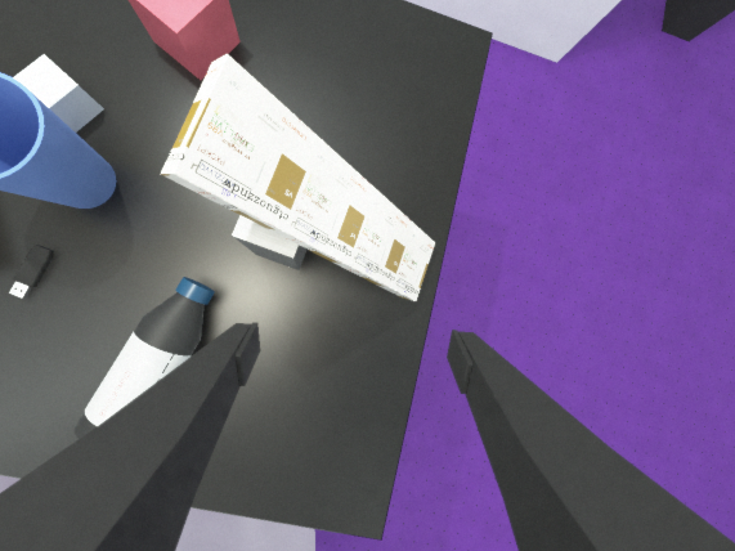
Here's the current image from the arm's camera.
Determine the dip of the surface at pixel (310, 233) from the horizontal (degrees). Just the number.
43
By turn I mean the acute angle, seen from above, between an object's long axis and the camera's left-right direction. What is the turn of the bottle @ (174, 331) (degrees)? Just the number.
62
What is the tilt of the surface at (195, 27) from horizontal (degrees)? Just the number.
89
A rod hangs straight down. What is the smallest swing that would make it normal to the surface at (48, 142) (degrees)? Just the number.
84
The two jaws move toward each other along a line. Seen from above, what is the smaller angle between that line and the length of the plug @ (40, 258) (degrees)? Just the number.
69
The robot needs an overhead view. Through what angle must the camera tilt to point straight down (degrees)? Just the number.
11
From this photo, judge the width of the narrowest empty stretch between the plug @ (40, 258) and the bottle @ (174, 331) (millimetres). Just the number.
108
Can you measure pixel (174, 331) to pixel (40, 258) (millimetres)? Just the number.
155
